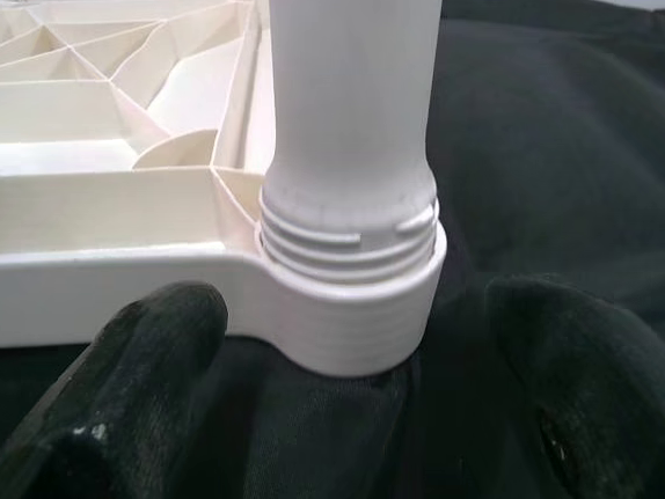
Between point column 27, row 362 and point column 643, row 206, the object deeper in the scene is point column 643, row 206.
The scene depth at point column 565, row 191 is 0.20 metres.
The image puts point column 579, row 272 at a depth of 0.16 metres.
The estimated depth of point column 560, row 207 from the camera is 0.19 metres.
